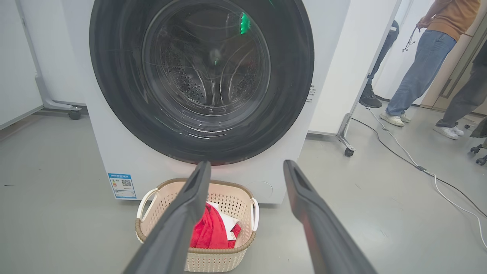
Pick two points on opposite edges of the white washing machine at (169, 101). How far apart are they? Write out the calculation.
Actual span: about 55.0 cm
Edge pixels: (86, 101), (317, 101)
Apparent span = 317 - 86 = 231 px
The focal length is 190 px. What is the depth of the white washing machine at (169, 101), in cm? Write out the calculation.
Depth = focal length * actual span / apparent span = 190 * 55.0 / 231 = 45.2 cm
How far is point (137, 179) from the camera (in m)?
0.543
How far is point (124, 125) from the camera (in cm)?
42.9
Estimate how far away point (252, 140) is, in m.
0.483
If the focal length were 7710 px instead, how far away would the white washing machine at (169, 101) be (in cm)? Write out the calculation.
Depth = focal length * actual span / apparent span = 7710 * 55.0 / 231 = 1835.7 cm
